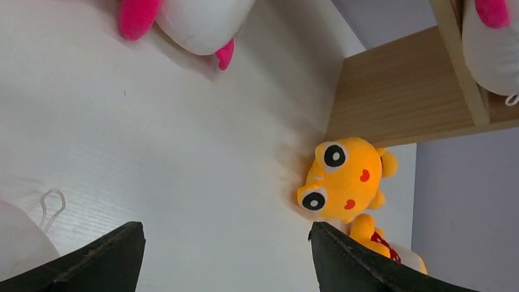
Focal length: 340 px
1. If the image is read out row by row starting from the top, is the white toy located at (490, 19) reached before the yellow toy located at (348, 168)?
yes
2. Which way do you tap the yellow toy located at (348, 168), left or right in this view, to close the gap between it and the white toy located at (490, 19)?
right
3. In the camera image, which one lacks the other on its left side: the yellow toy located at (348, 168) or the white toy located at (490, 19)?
the yellow toy
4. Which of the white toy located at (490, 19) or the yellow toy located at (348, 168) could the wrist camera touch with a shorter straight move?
the white toy
